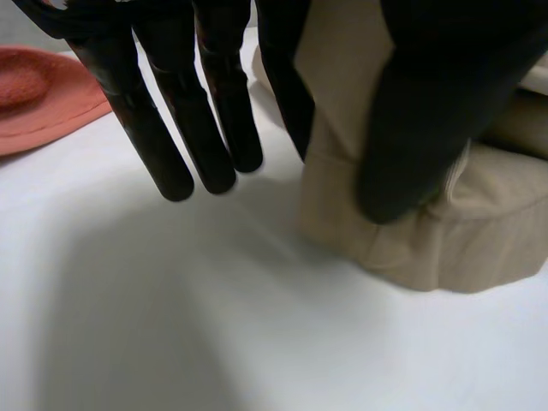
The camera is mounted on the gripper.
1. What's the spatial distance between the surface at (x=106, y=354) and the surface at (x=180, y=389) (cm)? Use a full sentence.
The estimated distance from the surface at (x=180, y=389) to the surface at (x=106, y=354) is 4.8 cm.
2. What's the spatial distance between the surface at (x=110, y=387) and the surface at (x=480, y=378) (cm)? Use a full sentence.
The estimated distance from the surface at (x=480, y=378) to the surface at (x=110, y=387) is 21.6 cm.
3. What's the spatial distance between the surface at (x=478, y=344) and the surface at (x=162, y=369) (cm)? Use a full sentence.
The estimated distance from the surface at (x=162, y=369) to the surface at (x=478, y=344) is 19.9 cm.
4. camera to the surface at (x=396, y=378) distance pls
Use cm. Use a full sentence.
The z-distance from the camera to the surface at (x=396, y=378) is 19.8 cm.
